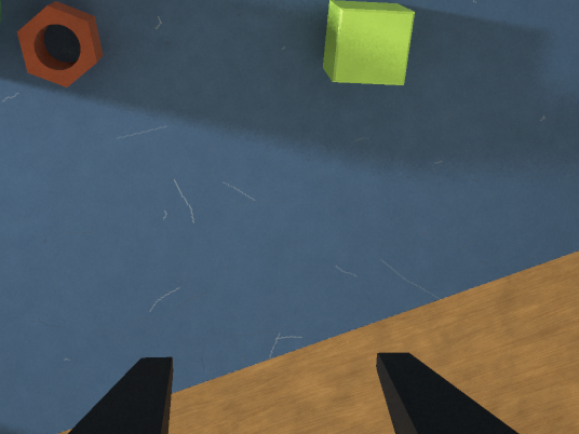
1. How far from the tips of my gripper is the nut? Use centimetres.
27.4 centimetres
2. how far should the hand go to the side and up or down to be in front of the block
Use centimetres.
6.5 centimetres to the right; 3.0 centimetres up
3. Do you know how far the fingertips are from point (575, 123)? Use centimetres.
33.4 centimetres
